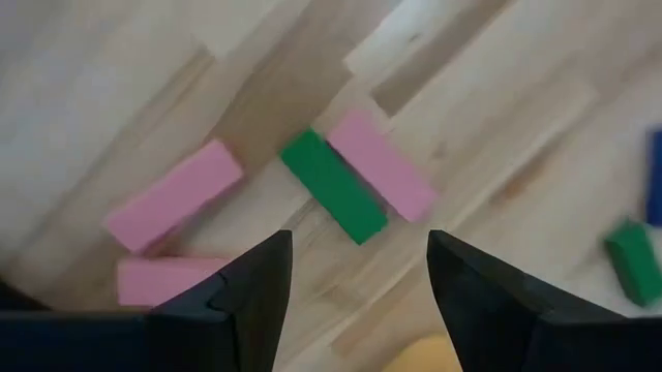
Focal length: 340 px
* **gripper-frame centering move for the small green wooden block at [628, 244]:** 0.22 m right; 0.07 m down
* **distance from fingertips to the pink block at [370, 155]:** 0.11 m
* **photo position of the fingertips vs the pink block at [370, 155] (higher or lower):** lower
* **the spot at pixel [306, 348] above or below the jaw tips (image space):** below
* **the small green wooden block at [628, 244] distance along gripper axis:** 0.13 m
